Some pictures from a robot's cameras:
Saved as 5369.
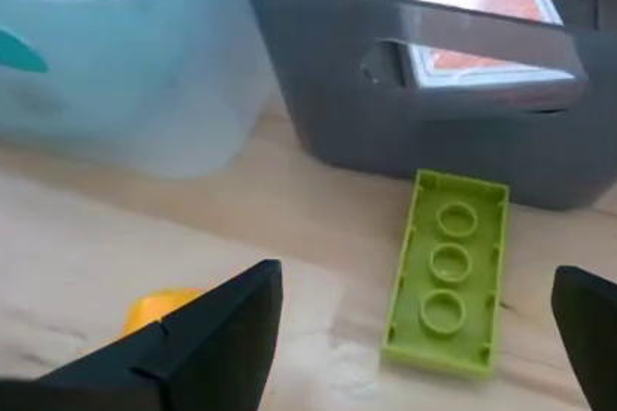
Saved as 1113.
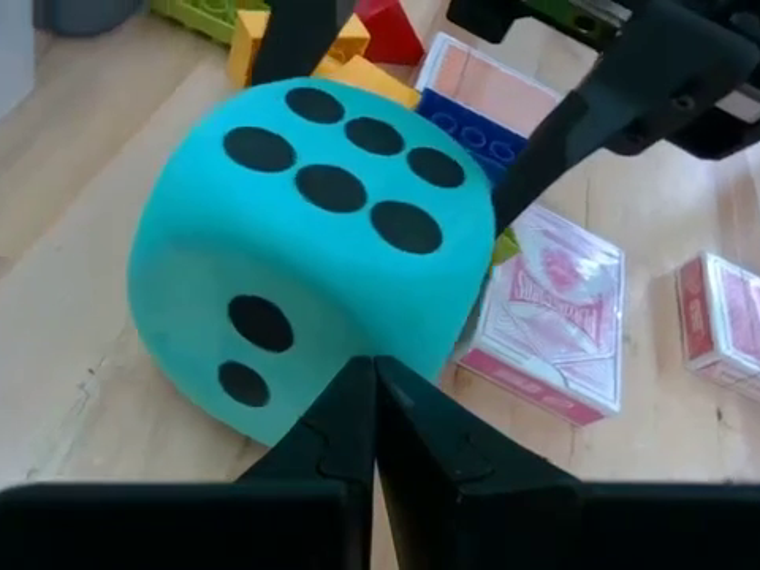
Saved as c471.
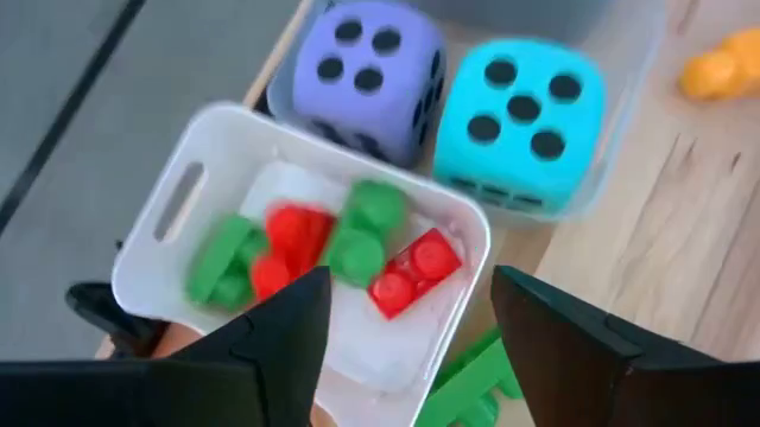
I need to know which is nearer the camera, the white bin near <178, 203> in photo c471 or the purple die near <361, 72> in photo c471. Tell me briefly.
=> That would be the purple die.
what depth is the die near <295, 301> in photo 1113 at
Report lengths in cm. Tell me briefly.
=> Its depth is about 11 centimeters.
